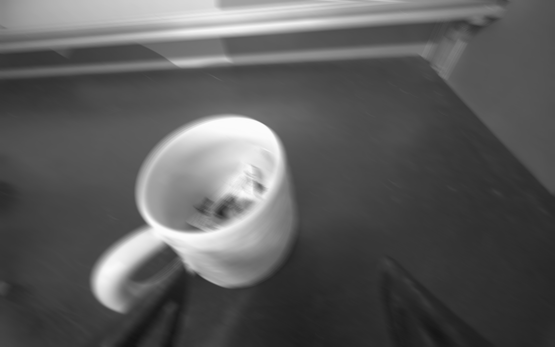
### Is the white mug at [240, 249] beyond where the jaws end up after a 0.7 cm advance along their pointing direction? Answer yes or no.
Yes.

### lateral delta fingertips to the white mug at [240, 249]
2.1 cm left.

